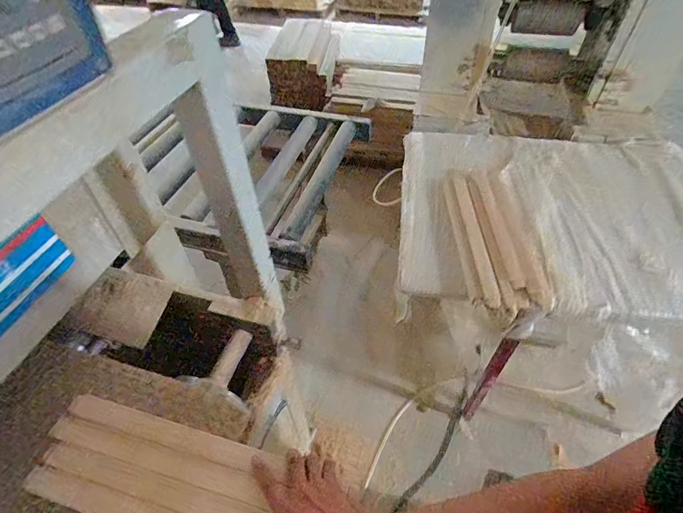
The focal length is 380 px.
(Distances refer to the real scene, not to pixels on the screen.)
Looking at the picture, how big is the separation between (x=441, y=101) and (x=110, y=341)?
5.201ft

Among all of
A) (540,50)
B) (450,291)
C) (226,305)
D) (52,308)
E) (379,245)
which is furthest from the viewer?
(379,245)

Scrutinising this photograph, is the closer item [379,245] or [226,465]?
[226,465]

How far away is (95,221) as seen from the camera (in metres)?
0.597

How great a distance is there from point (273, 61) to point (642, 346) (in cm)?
244.0

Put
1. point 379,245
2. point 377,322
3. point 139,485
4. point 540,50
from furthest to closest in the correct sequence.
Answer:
point 379,245
point 377,322
point 540,50
point 139,485

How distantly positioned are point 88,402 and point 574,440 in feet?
5.079

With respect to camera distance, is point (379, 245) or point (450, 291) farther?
point (379, 245)

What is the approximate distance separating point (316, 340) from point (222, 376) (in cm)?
100.1

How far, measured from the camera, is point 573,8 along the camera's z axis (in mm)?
1264

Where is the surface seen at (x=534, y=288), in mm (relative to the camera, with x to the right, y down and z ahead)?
(413, 69, 818)

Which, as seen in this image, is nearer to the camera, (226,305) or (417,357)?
(226,305)

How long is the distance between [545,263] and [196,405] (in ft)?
2.623

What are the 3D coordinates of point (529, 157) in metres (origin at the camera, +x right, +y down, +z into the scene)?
(0.577, -0.304, 1.175)

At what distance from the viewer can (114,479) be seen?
0.482 metres

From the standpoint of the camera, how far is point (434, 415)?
4.860ft

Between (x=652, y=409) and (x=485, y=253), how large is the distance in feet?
2.260

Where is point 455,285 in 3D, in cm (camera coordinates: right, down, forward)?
(25.7, 6.6, 86.3)

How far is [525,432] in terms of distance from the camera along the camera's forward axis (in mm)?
1423

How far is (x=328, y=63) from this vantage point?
2610 millimetres

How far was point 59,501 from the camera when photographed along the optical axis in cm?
47.0

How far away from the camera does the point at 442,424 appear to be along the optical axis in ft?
4.779

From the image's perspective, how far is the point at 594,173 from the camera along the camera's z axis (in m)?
1.213
